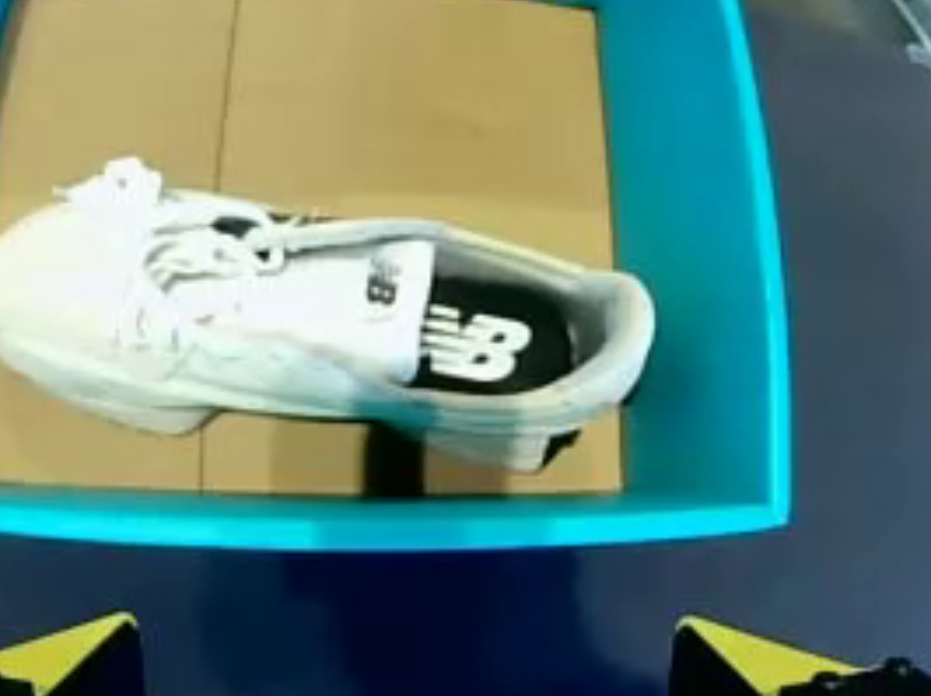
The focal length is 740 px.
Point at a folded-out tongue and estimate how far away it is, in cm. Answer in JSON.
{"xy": [355, 306], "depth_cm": 25.7}
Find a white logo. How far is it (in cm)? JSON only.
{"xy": [481, 344], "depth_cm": 32.1}
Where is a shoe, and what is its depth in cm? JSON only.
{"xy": [155, 306], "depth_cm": 26.4}
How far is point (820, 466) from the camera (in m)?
0.388
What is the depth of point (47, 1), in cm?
35.8
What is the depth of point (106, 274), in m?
0.270
